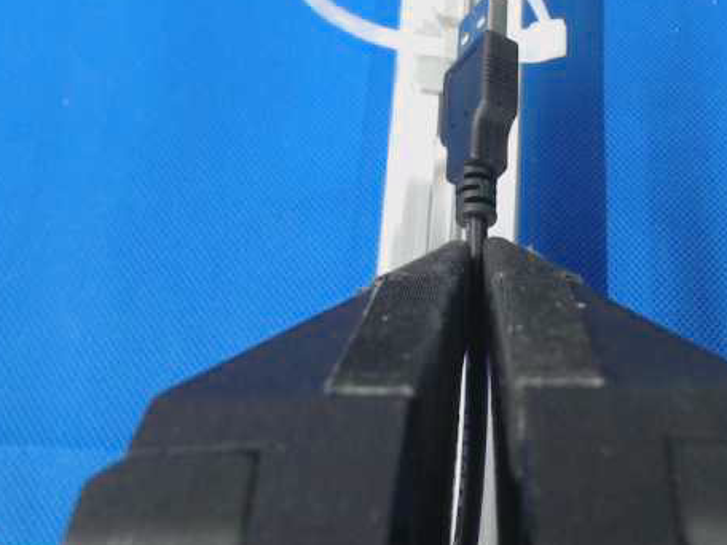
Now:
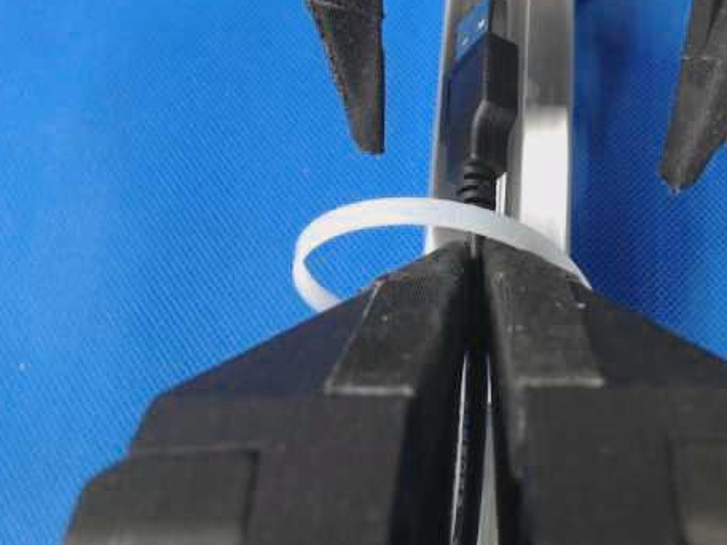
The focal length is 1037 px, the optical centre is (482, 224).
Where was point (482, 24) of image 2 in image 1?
moved
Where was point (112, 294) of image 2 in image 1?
[139, 45]
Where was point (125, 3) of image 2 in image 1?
out of view
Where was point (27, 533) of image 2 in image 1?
[74, 224]
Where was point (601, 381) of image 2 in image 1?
on the gripper
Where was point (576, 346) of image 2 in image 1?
on the gripper
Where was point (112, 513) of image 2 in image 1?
on the gripper
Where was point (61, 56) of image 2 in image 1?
out of view
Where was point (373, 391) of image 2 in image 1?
on the gripper
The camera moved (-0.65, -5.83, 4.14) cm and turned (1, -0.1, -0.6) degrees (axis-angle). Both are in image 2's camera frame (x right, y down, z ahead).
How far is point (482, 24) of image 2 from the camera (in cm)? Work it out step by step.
In image 1: it moved, so can't triangulate
Estimated depth ~ 16.4 cm
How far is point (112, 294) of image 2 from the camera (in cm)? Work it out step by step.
In image 1: (139, 45)
Lens distortion: small
Without the rotation = (139, 45) rotated by (-1, 0.1, 0.6) degrees = (144, 60)
Shift in y = 60 - 294 = -234 px
Pixels from centre = 60 - 224 = -164 px
Depth = (focal length * move down - pixels from centre * move ahead) / shift = (1037 * (-5.83) - (-164) * 4.14) / (-234) = (-6045.71 - (-678.96)) / (-234) = -5366.75 / (-234) = 22.9 cm
